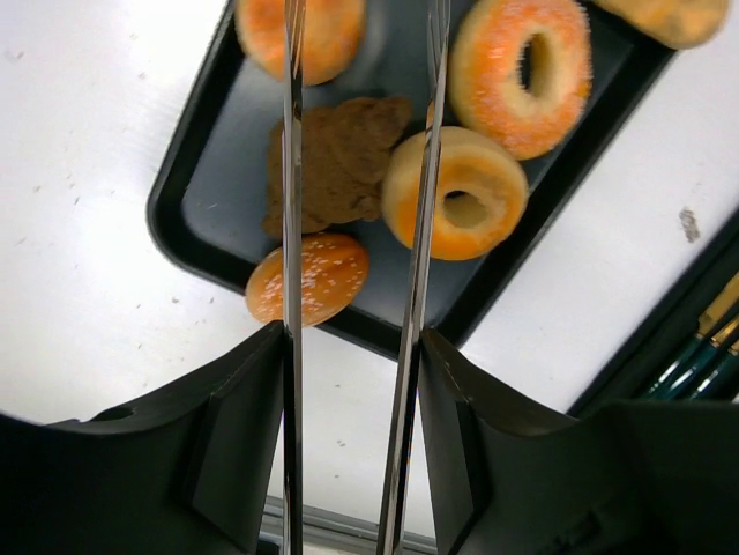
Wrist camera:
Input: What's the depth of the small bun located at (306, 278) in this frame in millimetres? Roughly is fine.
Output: About 276 millimetres.
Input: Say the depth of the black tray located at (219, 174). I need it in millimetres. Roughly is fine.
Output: About 294 millimetres.
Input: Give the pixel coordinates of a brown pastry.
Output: (335, 162)
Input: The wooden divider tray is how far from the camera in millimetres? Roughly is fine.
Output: I can't answer that: there isn't a wooden divider tray in the photo.
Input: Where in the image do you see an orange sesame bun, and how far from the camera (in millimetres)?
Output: (329, 29), 231 millimetres
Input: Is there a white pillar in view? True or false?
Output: False.
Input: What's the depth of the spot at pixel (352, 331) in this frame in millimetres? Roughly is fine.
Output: About 338 millimetres.
